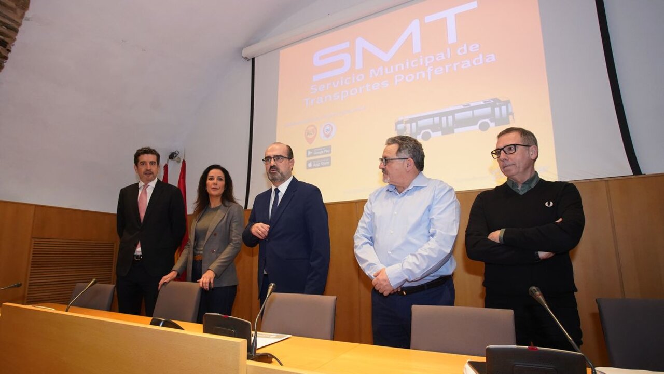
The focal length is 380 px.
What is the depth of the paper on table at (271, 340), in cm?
161.0
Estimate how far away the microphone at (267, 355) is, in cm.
122.2
